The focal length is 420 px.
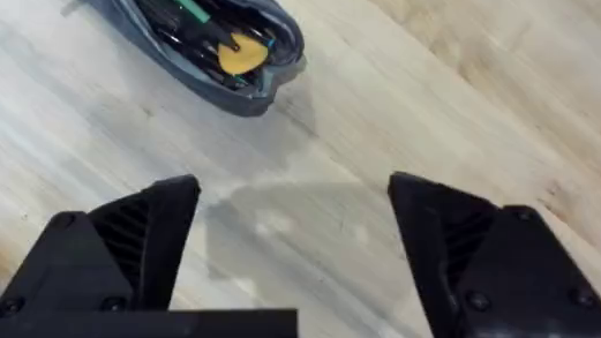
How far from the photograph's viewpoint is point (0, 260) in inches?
14.26

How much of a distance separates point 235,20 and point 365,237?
8.76 inches

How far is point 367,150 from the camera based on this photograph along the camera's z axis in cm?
39.2

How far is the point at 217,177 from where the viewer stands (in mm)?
379

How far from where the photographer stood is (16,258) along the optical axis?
36.4 cm

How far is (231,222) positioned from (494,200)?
247mm

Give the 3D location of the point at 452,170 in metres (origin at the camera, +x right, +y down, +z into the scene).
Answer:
(0.143, 0.001, 0.399)

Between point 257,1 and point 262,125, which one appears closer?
point 257,1

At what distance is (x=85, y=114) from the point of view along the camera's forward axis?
369 mm

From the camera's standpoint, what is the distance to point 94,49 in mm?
369

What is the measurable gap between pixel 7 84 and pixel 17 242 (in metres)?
0.139

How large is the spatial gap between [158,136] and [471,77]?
296mm

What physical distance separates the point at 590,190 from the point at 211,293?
370 mm

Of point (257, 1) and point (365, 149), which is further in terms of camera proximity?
point (365, 149)

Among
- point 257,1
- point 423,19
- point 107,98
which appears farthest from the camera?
point 423,19

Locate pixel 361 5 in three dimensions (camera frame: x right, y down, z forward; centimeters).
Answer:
(5.7, -15.4, 39.2)

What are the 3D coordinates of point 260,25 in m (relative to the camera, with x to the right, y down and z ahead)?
(-0.034, -0.119, 0.346)

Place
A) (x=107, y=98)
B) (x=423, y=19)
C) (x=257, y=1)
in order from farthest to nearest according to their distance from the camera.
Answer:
(x=423, y=19), (x=107, y=98), (x=257, y=1)

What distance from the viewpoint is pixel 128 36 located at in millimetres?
352

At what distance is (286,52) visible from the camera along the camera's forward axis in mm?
346

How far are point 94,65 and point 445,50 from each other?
1.062 feet

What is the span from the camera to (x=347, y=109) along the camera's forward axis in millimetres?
391

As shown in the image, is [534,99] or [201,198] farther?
[534,99]
